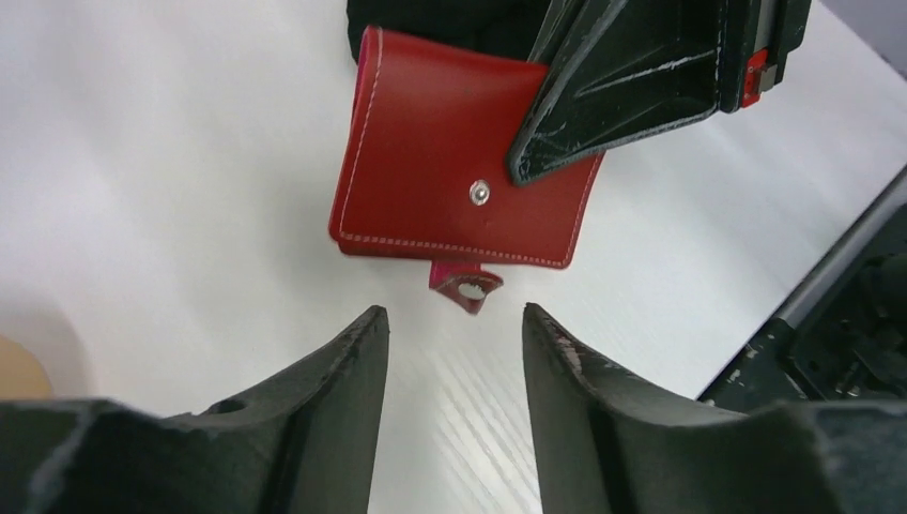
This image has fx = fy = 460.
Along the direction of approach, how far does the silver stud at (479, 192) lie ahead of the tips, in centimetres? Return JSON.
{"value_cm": 4.8}
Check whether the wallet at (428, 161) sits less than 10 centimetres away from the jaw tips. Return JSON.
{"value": true}
